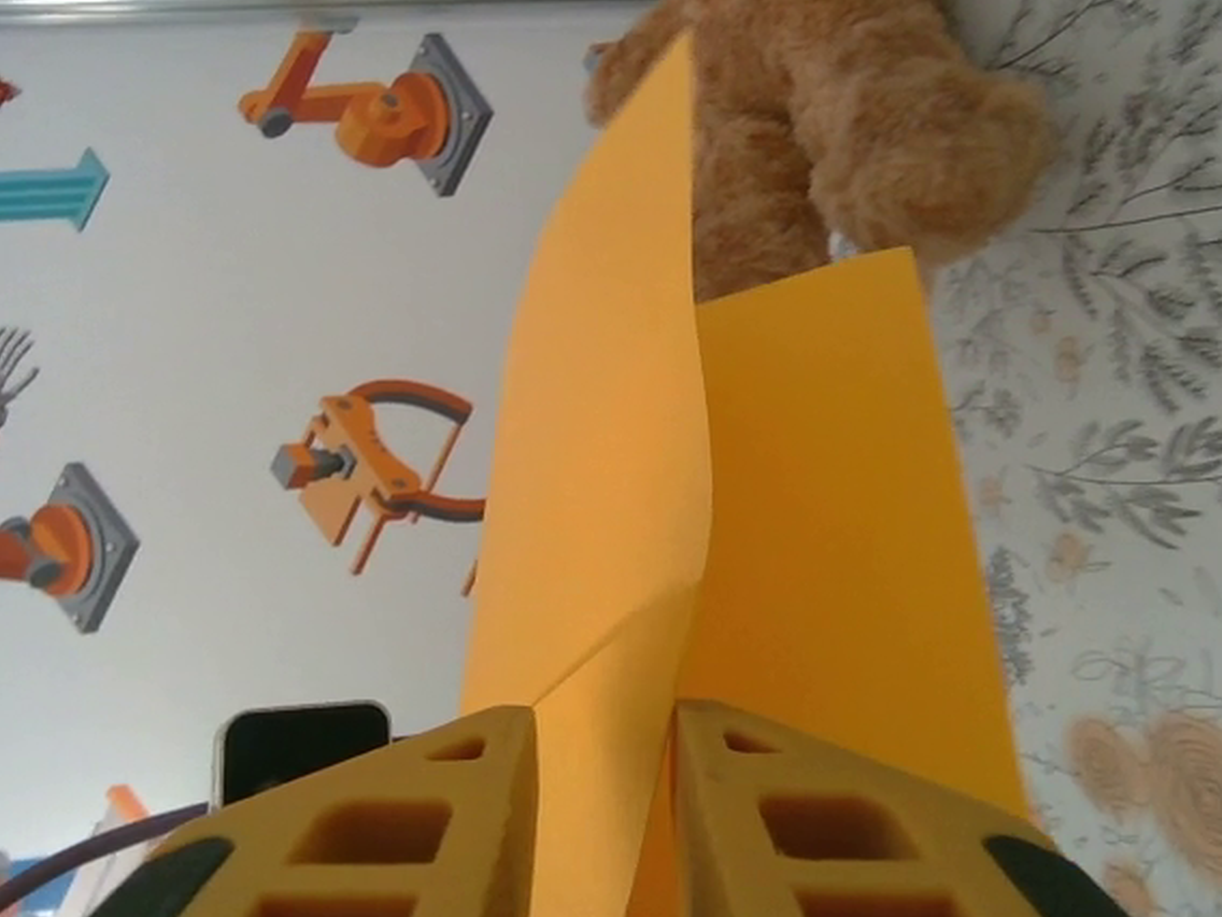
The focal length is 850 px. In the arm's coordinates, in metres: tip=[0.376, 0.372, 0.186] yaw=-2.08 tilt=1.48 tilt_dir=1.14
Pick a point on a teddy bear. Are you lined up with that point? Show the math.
Teddy bear: at (835, 95)
Where the gripper would land if it went straight down: right of the image
Offset right in the image ≈ -0.217 m
Offset up in the image ≈ 0.032 m
Image right, in the arm's axes = (cos(yaw), sin(yaw)) = (cos(-2.08), sin(-2.08)) = (-0.487, -0.873)
Image up, in the arm's axes = (-sin(yaw), cos(yaw)) = (0.873, -0.487)
Move = offset right × image right + offset up × image up = -0.217 × (-0.487, -0.873) + 0.032 × (0.873, -0.487) = (0.134, 0.174) m
Goal = tip + move = (0.376, 0.372) + (0.134, 0.174) = (0.510, 0.546) m
Distance to move = √(0.134² + 0.174²) = 0.220 m
Lined up (within 0.02 m)? 0.220 ≥ 0.02, so no
